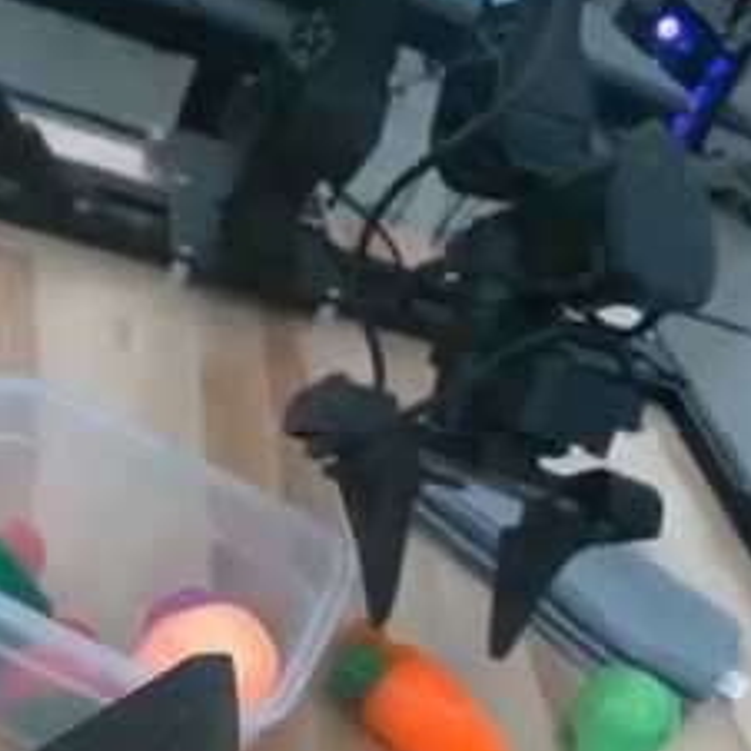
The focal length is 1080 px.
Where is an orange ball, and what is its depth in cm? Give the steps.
Location: (207, 629)
Endpoints: (153, 623), (278, 669)
Size in the image = √((278 - 153)² + (669 - 623)²) = 133 px
Actual size ≈ 4.8 cm
Depth = focal length × actual size / size in the image = 1080 × 4.8 / 133 = 39.0 cm
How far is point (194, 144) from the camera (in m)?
0.831
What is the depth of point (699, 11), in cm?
486.0
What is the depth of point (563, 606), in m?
0.616
